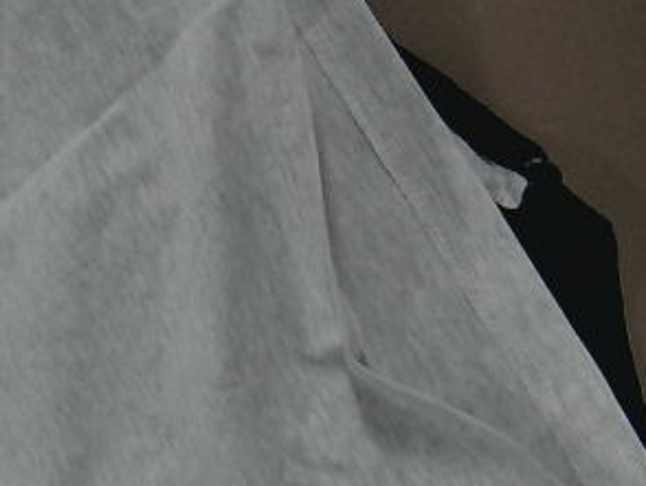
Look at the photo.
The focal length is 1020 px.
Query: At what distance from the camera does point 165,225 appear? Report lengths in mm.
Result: 312 mm
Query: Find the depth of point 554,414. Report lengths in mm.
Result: 299 mm
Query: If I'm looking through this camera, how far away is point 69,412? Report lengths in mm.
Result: 324 mm
